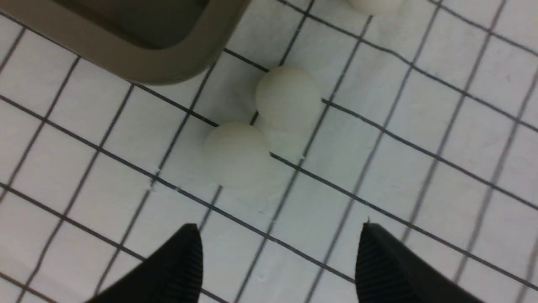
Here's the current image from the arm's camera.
A gripper closing on the table tennis ball near (288, 96) needs an opening of about 4.7 centimetres.
From the lens, the table tennis ball near (288, 96) is about 25.2 centimetres away.
